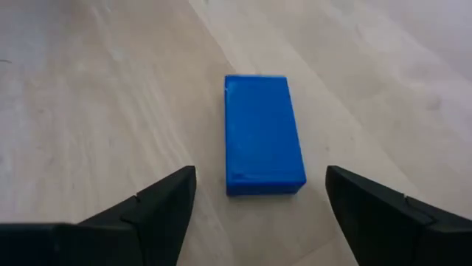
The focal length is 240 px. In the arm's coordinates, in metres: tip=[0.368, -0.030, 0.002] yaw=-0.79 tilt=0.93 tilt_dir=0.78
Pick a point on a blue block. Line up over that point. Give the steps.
Blue block: at (264, 162)
Where the gripper would land: (260, 175)
Offset right in the picture ≈ 0.001 m
Offset up in the picture ≈ 0.004 m
Picture right, in the arm's axes = (cos(yaw), sin(yaw)) = (cos(-0.79), sin(-0.79)) = (0.704, -0.710)
Picture up, in the arm's axes = (-sin(yaw), cos(yaw)) = (0.710, 0.704)
Move = offset right × picture right + offset up × picture up = 0.001 × (0.704, -0.710) + 0.004 × (0.710, 0.704) = (0.004, 0.002) m
Target = tip + move = (0.368, -0.030) + (0.004, 0.002) = (0.372, -0.028) m
Distance to move = √(0.004² + 0.002²) = 0.004 m
Lined up before moving (within 0.02 m)? 0.004 < 0.02, so yes
